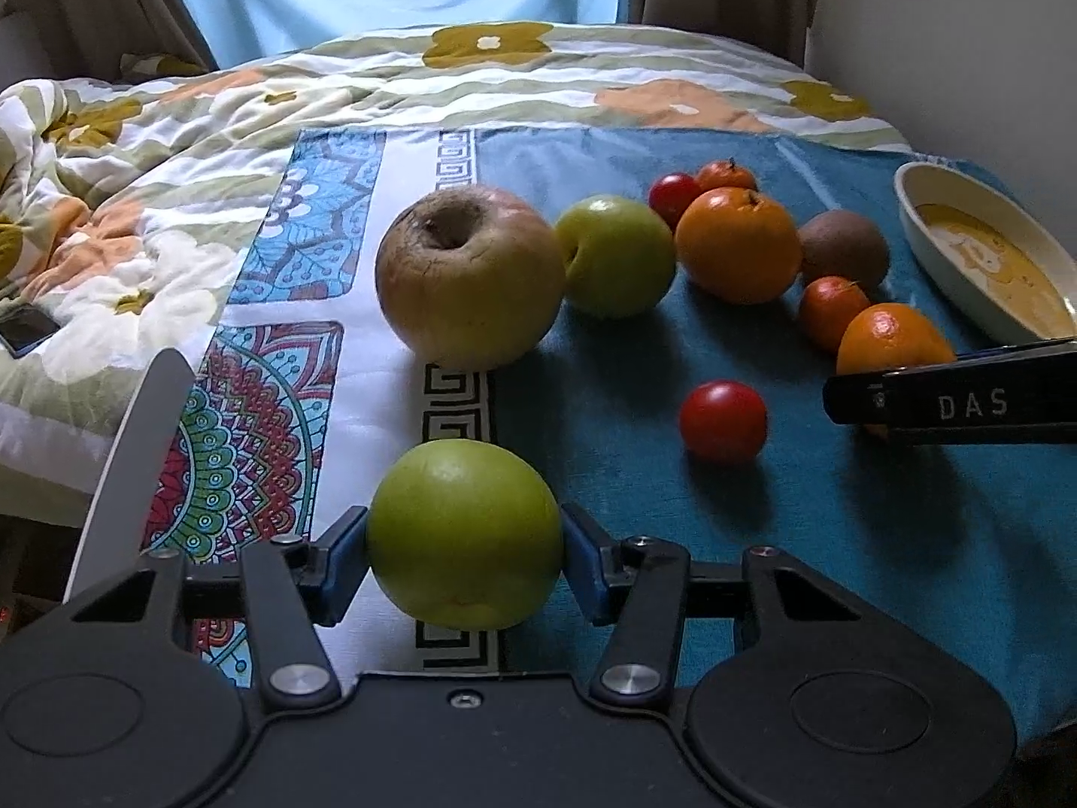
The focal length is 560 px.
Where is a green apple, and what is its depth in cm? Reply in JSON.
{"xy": [465, 533], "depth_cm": 12.1}
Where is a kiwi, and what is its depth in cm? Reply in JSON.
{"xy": [841, 244], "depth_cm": 23.1}
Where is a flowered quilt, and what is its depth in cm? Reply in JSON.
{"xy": [118, 210], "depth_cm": 75.4}
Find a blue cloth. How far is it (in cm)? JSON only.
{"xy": [577, 400], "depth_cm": 21.8}
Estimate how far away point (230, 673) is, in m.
0.153
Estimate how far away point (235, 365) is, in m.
0.241
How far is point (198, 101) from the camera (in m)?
0.902
